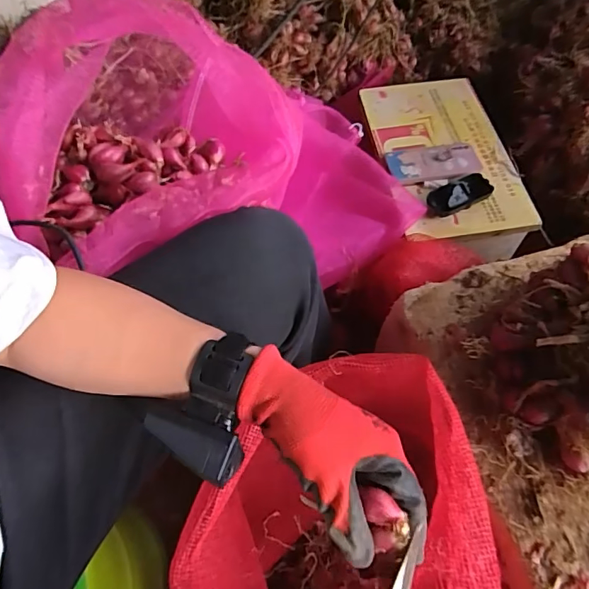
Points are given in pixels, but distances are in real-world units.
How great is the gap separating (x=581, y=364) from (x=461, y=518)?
0.199 metres

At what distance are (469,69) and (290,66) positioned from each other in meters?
0.419

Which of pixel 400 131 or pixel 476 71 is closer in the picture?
pixel 400 131

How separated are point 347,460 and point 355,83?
3.236ft

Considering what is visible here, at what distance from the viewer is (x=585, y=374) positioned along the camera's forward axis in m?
0.452

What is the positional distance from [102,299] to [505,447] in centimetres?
41.7

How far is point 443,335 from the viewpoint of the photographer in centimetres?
56.4

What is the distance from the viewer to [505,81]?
3.510ft

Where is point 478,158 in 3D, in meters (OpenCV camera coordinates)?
(0.342, -0.254, 0.869)

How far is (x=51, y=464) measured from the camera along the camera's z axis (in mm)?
370

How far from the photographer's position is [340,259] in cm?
73.8

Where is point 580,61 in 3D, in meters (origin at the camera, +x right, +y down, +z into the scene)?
(0.562, -0.459, 0.918)

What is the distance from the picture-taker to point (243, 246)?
38.8cm

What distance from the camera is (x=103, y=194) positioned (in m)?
0.547

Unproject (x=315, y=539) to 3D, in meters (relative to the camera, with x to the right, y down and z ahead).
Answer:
(0.026, 0.307, 0.586)

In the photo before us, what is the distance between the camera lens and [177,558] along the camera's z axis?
0.430 meters

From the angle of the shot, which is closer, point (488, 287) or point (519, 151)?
point (488, 287)

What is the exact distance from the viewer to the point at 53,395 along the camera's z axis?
1.197 feet

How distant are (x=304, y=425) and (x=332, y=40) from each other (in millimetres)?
959

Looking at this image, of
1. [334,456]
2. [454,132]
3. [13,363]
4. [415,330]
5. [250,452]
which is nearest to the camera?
[334,456]

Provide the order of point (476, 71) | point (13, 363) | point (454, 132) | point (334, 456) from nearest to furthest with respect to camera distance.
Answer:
point (334, 456)
point (13, 363)
point (454, 132)
point (476, 71)

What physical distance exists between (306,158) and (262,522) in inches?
23.73

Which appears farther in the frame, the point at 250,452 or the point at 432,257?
the point at 432,257
